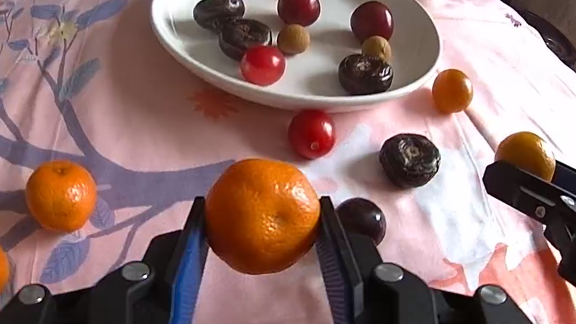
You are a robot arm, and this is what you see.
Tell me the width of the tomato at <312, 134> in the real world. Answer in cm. 3.0 cm
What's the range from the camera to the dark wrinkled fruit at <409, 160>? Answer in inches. 8.2 in
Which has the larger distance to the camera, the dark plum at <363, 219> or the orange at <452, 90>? The orange
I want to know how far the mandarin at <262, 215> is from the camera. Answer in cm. 10.1 cm
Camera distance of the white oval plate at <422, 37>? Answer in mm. 296 mm
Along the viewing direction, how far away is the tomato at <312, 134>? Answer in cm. 21.3 cm
